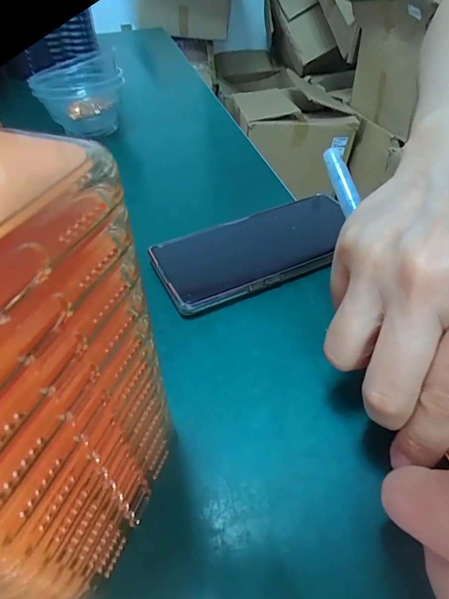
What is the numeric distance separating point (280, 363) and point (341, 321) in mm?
62

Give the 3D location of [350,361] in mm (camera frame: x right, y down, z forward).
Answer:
(53, 26, 153)

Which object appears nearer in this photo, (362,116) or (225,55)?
(362,116)

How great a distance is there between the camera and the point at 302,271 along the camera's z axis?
0.25 m

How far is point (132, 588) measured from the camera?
5.41 inches

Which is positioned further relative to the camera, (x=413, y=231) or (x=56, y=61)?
(x=56, y=61)

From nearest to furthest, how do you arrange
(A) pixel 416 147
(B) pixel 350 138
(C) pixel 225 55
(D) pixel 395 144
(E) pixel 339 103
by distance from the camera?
(A) pixel 416 147 < (D) pixel 395 144 < (B) pixel 350 138 < (E) pixel 339 103 < (C) pixel 225 55

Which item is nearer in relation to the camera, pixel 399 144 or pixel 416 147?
pixel 416 147

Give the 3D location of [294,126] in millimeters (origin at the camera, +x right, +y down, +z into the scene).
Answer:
(294, -723, 1520)

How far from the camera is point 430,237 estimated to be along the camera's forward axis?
129 millimetres

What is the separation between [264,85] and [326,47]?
19.32 inches

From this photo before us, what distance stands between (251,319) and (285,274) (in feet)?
0.14

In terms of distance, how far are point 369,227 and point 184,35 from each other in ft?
6.25

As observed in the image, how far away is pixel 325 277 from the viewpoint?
251 mm

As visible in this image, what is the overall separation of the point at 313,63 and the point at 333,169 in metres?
2.56

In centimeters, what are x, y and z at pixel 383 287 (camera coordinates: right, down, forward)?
(6.0, -0.4, 13.7)

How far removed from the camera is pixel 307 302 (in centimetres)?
23.7

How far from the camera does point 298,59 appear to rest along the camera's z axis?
230.7 centimetres

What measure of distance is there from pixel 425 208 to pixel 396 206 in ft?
0.04

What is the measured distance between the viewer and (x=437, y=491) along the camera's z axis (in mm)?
104

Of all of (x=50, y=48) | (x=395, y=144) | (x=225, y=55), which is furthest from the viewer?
(x=225, y=55)

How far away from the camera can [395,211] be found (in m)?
0.15

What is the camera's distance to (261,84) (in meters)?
2.35
